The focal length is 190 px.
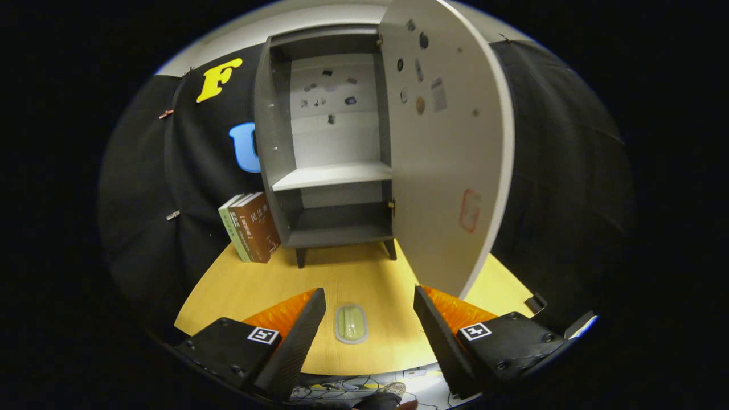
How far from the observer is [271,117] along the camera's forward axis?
431 millimetres

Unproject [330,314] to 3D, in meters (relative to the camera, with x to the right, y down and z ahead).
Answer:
(-0.102, 0.310, 0.418)

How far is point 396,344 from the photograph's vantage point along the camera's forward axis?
1.048 ft

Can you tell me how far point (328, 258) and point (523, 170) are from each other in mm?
1027

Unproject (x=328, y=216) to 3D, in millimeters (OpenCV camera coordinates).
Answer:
(-156, 19, 724)

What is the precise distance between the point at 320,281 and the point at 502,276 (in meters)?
0.624

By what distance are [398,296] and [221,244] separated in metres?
0.959

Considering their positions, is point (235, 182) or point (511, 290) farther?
point (235, 182)

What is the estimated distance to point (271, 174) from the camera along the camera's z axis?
46.9 centimetres

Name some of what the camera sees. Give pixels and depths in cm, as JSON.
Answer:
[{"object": "yellow tabletop", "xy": [353, 279], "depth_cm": 55.2}, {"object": "grey cabinet", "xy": [330, 147], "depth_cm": 69.1}]

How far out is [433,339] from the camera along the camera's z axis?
8.3 cm

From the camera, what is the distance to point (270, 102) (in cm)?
40.7

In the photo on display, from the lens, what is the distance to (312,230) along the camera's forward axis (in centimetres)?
62.9

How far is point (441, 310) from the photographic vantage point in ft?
0.323

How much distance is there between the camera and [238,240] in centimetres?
58.2

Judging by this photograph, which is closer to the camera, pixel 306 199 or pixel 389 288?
pixel 389 288

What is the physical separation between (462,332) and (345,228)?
0.587 meters

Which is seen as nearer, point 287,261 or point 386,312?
point 386,312
